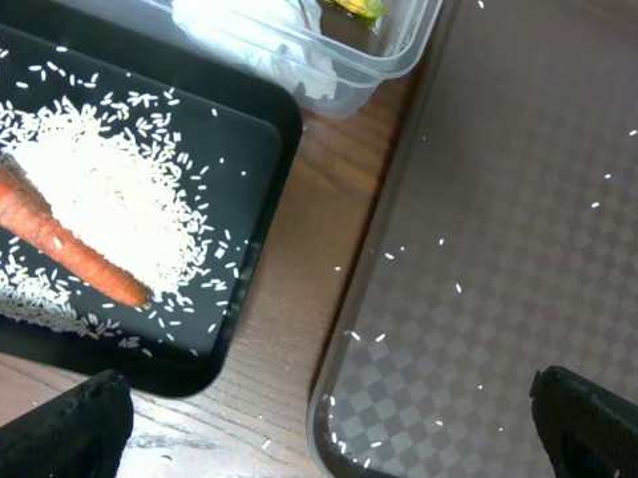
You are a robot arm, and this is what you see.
Q: What's the z-distance of the point at (553,195) from the camera? In inches, please. Just the number.
A: 12.4
Q: Based on this photo, what's the distance between the point at (1,27) and the point at (620,268)? In inches, please. Just the number.
A: 17.9
Q: Let me check the distance from the point at (553,195) to the point at (387,251). In inches, please. Just the number.
A: 5.3
Q: What is the Euclidean distance between the point at (45,414) and the point at (227,49)? In inches, please. Just the number.
A: 9.1
Q: So how far away from us is the point at (45,414) in this picture? In inches, please. Just the number.
A: 2.9
